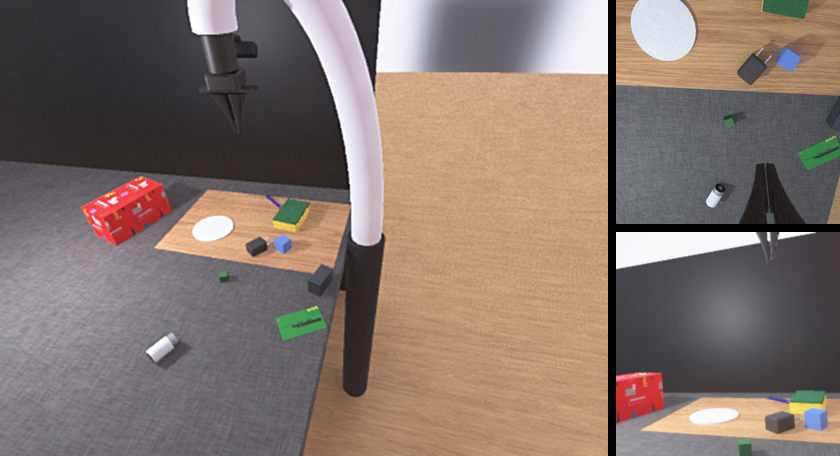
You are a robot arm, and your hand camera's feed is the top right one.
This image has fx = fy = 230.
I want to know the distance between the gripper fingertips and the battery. 39.7 cm
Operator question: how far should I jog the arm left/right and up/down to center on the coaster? Left by 14.8 cm, up by 4.2 cm
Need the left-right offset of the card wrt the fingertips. Right by 14.6 cm
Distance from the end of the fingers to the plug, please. 26.4 cm
